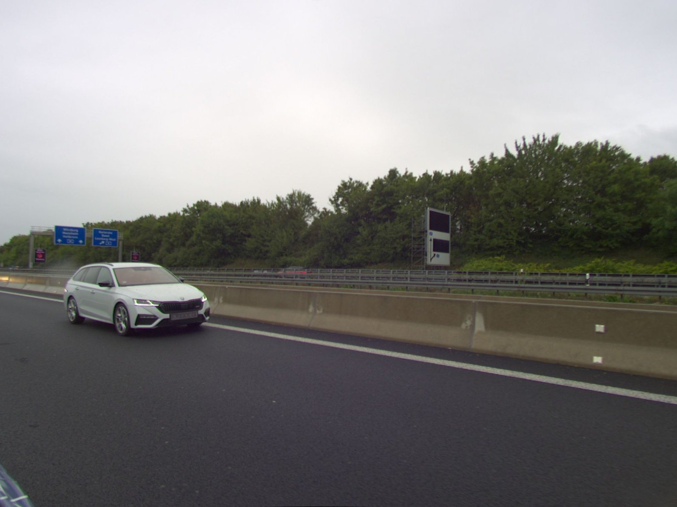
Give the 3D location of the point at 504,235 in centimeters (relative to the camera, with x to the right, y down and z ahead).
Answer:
(1686, -177, 4365)

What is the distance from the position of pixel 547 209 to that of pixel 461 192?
31.0ft

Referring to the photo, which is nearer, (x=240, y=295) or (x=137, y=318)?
(x=137, y=318)

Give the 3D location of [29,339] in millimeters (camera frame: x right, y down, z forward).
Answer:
(-6114, 1657, 8091)

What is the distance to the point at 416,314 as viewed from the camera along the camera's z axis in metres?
7.64

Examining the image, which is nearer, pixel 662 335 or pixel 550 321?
pixel 662 335

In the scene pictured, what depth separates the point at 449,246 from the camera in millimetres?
46295

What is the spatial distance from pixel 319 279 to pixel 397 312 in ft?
84.1

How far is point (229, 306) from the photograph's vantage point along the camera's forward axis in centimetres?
1091

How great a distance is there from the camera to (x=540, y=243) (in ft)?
143

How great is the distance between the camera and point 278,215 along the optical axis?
67.1 m

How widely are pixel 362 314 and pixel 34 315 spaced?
967cm

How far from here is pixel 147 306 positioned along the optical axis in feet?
30.1

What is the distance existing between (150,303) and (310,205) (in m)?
59.0

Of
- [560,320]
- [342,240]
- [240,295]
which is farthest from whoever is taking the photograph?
[342,240]

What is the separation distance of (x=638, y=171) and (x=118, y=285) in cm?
4338

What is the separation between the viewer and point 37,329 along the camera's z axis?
9194 mm

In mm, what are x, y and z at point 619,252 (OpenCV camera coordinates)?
(25330, -78, 39370)

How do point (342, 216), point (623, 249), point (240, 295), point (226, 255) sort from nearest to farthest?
point (240, 295)
point (623, 249)
point (342, 216)
point (226, 255)

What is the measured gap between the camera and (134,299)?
9.09m

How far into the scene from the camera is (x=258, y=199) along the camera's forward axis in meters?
76.4

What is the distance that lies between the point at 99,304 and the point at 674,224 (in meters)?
39.4

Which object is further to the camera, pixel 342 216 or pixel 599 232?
pixel 342 216
